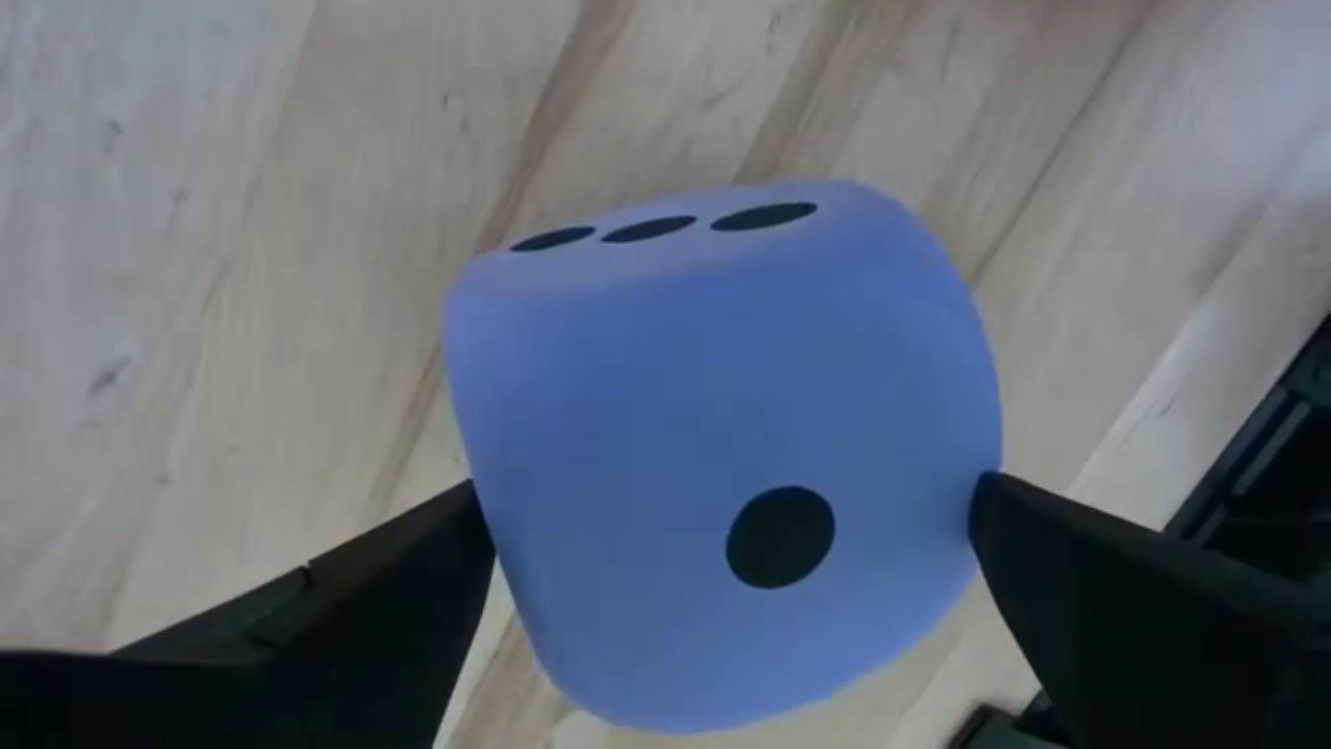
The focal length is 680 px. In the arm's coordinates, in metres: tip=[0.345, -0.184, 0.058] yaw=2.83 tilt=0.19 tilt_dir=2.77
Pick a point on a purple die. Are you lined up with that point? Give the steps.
Purple die: pixel (718, 448)
Going straight down, the gripper lands at: (733, 498)
Offset right in the picture: about -0.006 m
Offset up in the picture: about 0.016 m
Picture right, in the arm's axes = (cos(yaw), sin(yaw)) = (cos(2.83), sin(2.83)) = (-0.952, 0.307)
Picture up, in the arm's axes = (-sin(yaw), cos(yaw)) = (-0.307, -0.952)
Move = offset right * picture right + offset up * picture up = -0.006 * (-0.952, 0.307) + 0.016 * (-0.307, -0.952) = (0.001, -0.017) m
Target = tip + move = (0.345, -0.184) + (0.001, -0.017) = (0.346, -0.201) m
Length of the move = sqrt(0.001^2 + (-0.017)^2) = 0.017 m
Lined up (within 0.02 m)? 0.017 < 0.02, so yes
